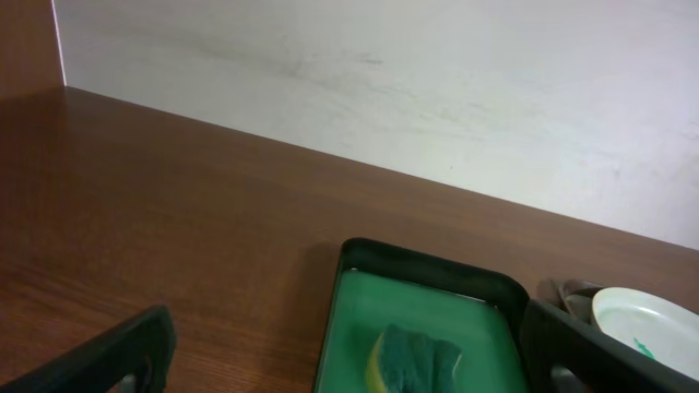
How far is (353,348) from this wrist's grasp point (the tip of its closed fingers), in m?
0.21

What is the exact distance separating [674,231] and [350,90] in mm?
647

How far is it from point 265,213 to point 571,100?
0.51 m

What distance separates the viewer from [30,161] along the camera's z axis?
41.5cm

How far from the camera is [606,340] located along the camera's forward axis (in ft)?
0.23

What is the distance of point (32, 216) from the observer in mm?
339

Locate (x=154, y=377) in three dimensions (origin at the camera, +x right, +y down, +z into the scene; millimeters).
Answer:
(-48, 44, 86)

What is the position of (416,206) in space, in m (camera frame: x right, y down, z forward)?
(0.101, 0.015, 0.544)

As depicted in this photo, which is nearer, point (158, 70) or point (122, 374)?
point (122, 374)

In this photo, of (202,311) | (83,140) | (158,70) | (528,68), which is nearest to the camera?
(202,311)

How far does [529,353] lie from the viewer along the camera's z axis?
0.09 m

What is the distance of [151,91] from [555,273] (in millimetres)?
707

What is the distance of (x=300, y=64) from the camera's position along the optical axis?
1.894 feet

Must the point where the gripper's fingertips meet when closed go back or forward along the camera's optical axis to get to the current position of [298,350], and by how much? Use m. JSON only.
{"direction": "forward", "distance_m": 0.186}

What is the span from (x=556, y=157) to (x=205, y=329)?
597 mm

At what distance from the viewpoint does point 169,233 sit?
0.36 m

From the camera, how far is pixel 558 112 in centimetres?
57.2

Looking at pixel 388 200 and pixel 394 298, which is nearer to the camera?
pixel 394 298

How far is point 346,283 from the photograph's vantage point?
35.1cm

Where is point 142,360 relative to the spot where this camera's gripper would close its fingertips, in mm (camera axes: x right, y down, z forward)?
(-47, 4, -14)

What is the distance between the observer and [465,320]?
344 millimetres

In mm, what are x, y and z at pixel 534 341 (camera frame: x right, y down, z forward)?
(47, 37, 90)

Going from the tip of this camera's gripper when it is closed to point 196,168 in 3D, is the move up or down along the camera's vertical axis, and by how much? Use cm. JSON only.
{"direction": "up", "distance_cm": 7.3}

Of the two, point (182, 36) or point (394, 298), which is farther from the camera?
point (182, 36)

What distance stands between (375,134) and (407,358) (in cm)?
42.4

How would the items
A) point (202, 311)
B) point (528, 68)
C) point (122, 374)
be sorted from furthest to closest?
point (528, 68) > point (202, 311) > point (122, 374)

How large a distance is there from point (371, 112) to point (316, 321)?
15.37 inches
